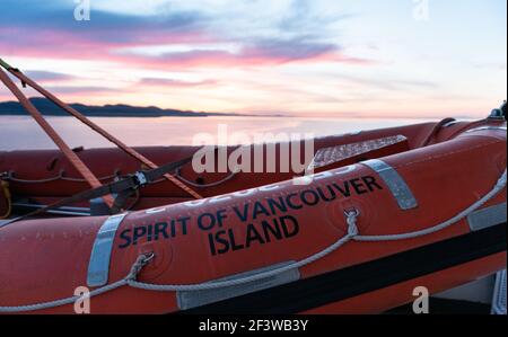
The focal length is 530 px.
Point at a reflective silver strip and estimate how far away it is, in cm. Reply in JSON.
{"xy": [236, 290], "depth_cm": 127.5}
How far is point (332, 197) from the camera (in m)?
1.400
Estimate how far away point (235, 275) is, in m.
1.281
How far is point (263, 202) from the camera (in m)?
1.403
